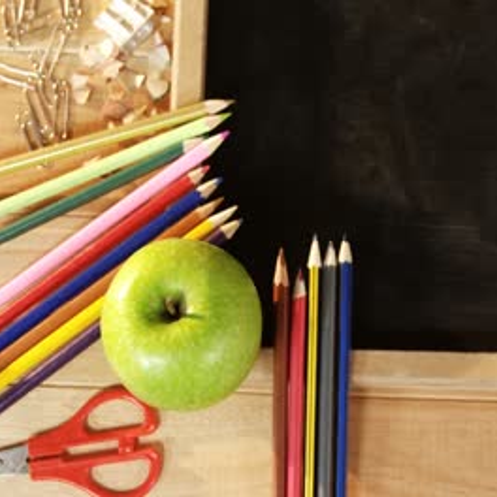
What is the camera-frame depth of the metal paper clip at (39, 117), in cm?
74.8
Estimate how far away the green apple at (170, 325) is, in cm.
61.7
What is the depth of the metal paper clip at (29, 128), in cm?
74.6
